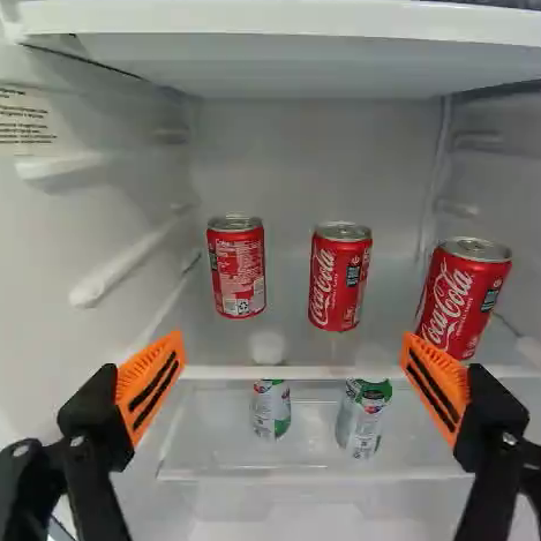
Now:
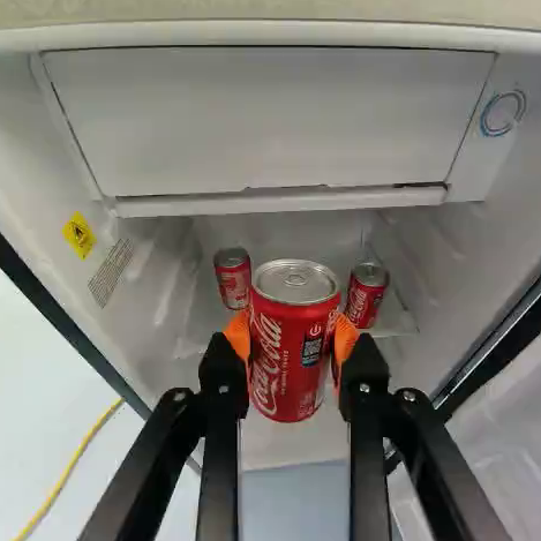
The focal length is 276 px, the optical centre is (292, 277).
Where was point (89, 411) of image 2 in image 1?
hidden
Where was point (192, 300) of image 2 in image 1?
[171, 305]
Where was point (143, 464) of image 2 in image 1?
on the gripper
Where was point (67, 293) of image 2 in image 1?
out of view
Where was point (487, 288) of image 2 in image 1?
out of view
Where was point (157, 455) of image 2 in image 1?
on the gripper
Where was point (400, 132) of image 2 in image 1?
out of view
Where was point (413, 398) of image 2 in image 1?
on the gripper
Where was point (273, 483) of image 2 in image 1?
out of view
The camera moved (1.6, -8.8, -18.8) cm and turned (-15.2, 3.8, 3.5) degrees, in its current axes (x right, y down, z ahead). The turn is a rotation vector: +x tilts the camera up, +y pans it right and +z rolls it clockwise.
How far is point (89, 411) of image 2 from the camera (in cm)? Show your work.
In image 1: hidden, so can't triangulate
Estimated depth ~ 71.2 cm
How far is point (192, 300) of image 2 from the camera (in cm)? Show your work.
In image 1: (171, 305)
Lens distortion: small
Corrected for the turn = (171, 305) rotated by (15.2, -3.8, -3.5) degrees = (148, 239)
Shift in y = 239 - 300 = -61 px
Pixels from centre = 239 - 277 = -38 px
Depth = (focal length * move down - pixels from centre * move ahead) / shift = (276 * (-8.8) - (-38) * (-18.8)) / (-61) = (-2428.8 - 714.4) / (-61) = -3143.2 / (-61) = 51.5 cm
